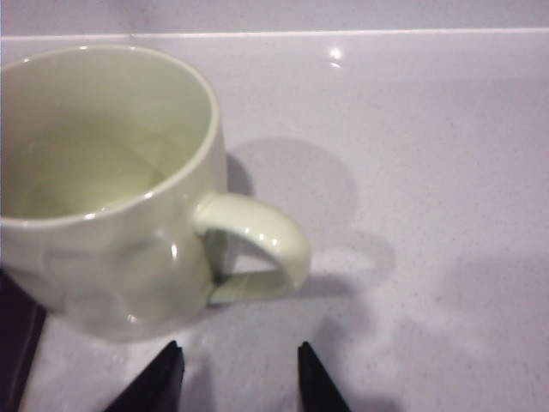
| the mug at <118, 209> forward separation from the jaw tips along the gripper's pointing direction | 1 inch |
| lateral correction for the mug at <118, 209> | left |
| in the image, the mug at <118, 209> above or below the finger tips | above |
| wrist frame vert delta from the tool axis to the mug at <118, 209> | up by 1 inch |
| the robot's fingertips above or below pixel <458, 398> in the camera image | above |
